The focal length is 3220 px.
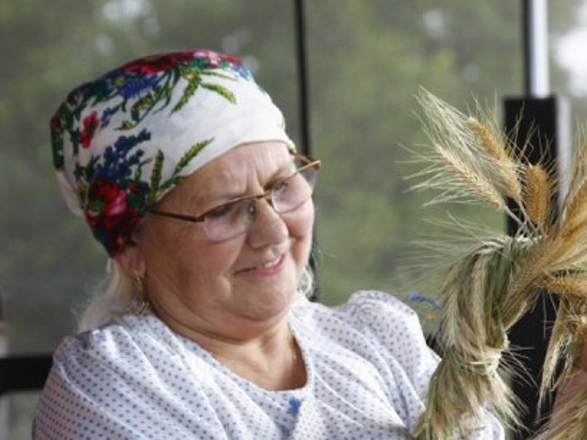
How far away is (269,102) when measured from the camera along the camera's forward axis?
418cm

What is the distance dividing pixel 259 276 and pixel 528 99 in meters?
1.84

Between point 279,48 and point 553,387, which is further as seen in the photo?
point 279,48

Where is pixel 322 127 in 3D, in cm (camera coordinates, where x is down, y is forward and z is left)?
(-42, 1459, -13)

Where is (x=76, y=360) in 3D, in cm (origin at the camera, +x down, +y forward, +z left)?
(18, 404, 27)

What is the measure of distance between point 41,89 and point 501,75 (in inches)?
106

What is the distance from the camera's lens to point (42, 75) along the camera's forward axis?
1457 centimetres

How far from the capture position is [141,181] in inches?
160

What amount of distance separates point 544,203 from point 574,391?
224 millimetres

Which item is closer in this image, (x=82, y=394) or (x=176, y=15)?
(x=82, y=394)

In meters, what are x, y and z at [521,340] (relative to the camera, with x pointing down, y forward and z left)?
(0.17, 4.42, -0.31)

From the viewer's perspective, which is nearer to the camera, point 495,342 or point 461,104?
point 495,342

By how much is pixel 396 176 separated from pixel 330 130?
45 cm

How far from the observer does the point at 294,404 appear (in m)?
4.14

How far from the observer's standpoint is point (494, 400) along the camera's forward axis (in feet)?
13.4

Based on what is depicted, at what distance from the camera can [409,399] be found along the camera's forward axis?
14.6ft

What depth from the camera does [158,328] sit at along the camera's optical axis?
13.7ft

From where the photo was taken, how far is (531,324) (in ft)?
14.6

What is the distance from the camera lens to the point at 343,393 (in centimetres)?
427

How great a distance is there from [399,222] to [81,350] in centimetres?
1033

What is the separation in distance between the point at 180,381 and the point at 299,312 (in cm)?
57
